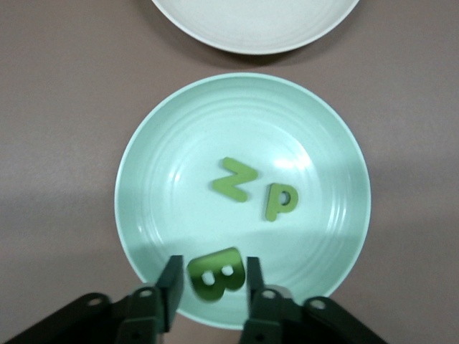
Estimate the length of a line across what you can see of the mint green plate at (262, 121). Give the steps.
True size ≈ 19.7 cm
Edge pixels: (121, 241), (360, 151)
Apparent size = √((360 − 121)² + (241 − 151)²) = 255 px
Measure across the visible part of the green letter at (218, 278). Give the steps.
True size ≈ 2.3 cm
Edge pixels: (211, 254), (223, 293)
Apparent size = √((223 − 211)² + (293 − 254)²) = 41 px
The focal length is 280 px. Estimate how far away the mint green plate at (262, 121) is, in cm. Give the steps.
Depth = focal length × true size ÷ apparent size = 280 × 19.7 ÷ 255 = 21.6 cm
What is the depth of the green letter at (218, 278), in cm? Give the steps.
Depth = focal length × true size ÷ apparent size = 280 × 2.3 ÷ 41 = 15.7 cm
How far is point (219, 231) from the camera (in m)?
0.233
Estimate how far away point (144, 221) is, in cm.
22.4
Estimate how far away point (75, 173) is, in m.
0.235
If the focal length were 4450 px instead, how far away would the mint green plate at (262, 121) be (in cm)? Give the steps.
Depth = focal length × true size ÷ apparent size = 4450 × 19.7 ÷ 255 = 343.8 cm
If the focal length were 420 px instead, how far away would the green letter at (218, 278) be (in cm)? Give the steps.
Depth = focal length × true size ÷ apparent size = 420 × 2.3 ÷ 41 = 23.6 cm
